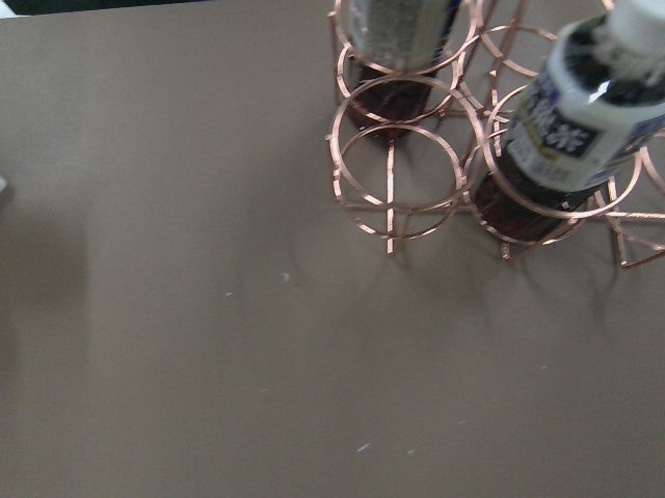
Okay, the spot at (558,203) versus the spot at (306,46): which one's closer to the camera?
the spot at (558,203)
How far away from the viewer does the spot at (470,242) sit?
37.8 centimetres
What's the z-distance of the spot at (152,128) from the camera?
40.5 centimetres
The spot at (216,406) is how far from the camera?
35.0 centimetres
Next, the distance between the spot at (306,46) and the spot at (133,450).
35.2 centimetres
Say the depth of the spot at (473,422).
34.5 centimetres
